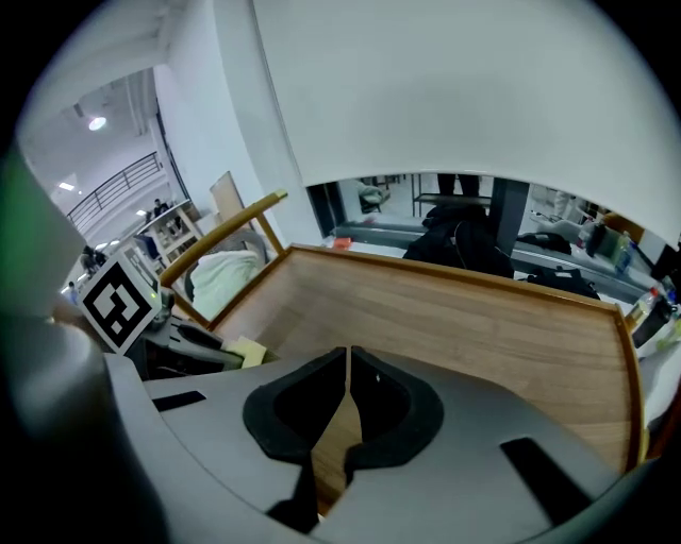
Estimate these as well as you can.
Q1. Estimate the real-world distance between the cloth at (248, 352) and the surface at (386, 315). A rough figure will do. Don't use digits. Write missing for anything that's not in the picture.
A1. one hundred eighty-five millimetres

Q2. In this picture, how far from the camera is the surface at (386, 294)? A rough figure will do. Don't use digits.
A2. two hundred fifteen millimetres

